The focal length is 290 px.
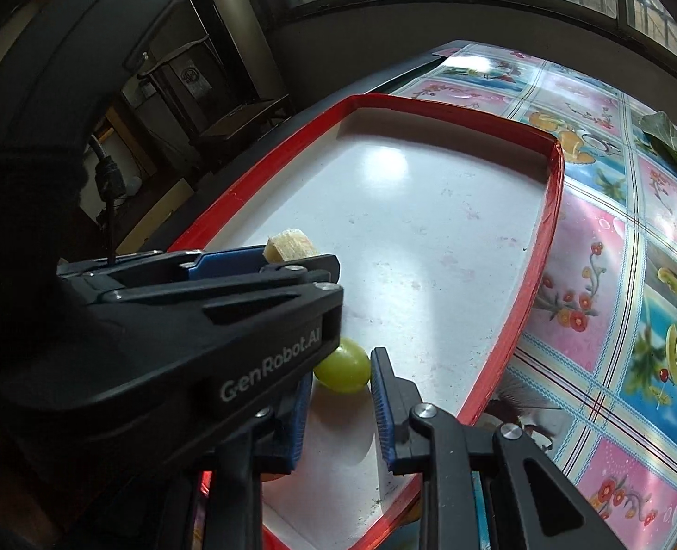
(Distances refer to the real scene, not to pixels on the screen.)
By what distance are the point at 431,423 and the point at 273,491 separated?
92 mm

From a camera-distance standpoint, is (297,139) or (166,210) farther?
(166,210)

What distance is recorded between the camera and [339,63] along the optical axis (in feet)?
4.220

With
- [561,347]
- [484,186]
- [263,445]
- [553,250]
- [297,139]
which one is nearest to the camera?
[263,445]

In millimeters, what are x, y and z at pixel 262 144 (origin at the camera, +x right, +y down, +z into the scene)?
(-86, -148, 290)

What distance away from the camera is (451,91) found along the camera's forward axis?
279 millimetres

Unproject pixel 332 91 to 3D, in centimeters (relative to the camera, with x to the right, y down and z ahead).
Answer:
(-3.5, -112.7, 148.9)

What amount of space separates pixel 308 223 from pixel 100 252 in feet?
5.652

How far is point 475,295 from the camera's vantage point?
0.135m

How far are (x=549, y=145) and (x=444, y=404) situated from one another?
195 millimetres

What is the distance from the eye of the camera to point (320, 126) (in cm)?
24.0

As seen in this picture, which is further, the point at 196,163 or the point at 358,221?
the point at 196,163

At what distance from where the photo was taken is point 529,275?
0.369ft

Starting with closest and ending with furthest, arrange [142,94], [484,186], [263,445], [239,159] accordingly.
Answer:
1. [263,445]
2. [484,186]
3. [239,159]
4. [142,94]

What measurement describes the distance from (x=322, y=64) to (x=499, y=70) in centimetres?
144.5

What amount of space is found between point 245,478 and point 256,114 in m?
1.404

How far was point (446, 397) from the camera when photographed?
11.2 centimetres

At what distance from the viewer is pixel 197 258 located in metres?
0.127

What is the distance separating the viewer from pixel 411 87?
12.01 inches

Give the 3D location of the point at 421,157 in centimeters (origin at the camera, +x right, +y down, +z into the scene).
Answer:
(6.6, -9.4, 20.7)

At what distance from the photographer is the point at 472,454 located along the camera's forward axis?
6.1 centimetres

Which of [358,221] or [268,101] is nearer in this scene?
[358,221]

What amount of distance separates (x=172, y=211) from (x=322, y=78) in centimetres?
119.0
